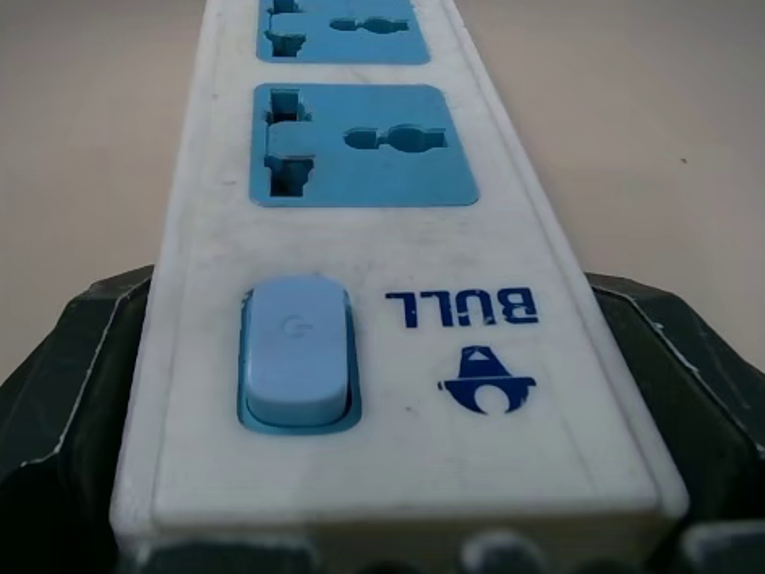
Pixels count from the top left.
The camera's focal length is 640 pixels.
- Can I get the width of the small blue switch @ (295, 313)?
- 1.1 cm
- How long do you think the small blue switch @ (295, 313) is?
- 1.6 cm
